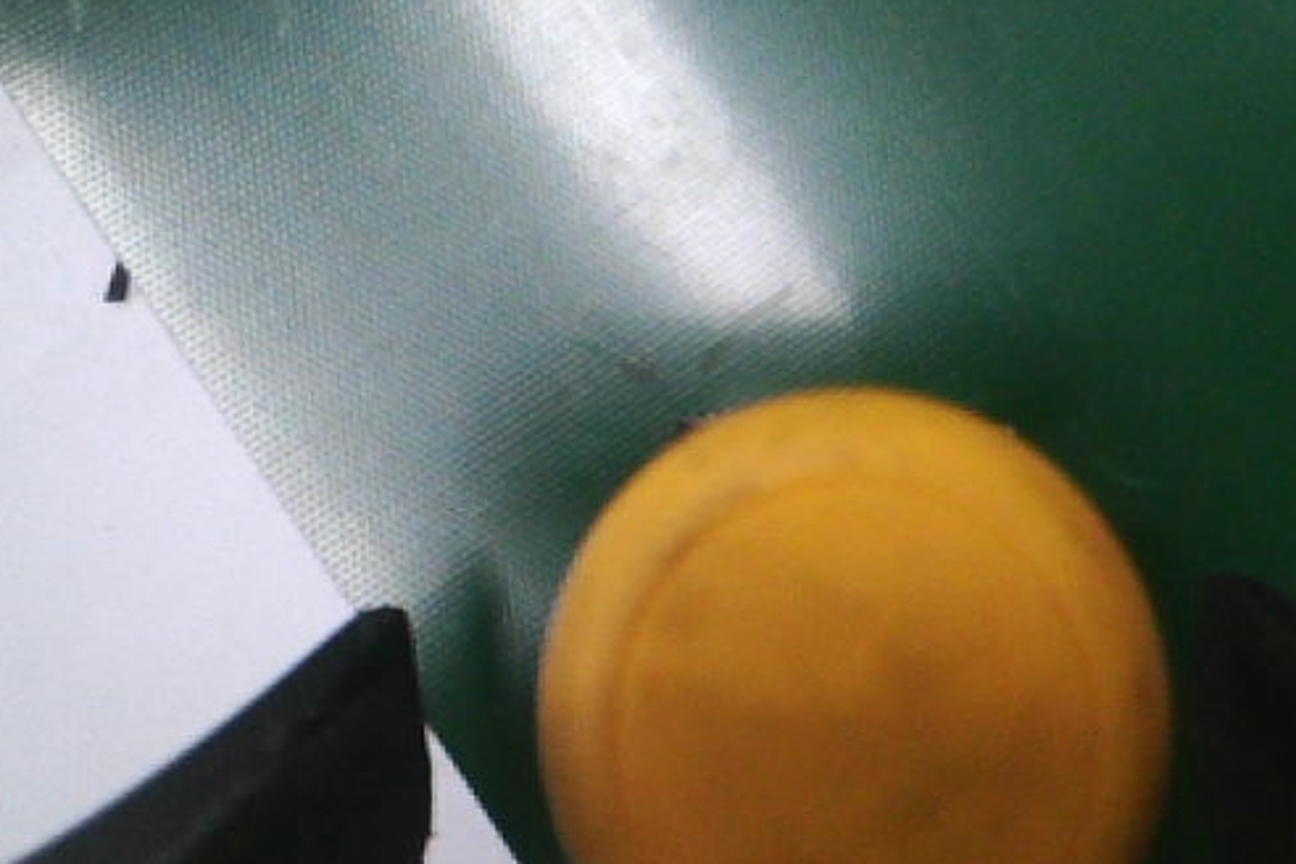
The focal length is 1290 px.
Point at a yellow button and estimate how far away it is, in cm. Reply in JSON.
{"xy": [852, 675], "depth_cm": 10.8}
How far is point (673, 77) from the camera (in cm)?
15.4
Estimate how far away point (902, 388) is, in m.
0.152
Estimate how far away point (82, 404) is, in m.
0.224
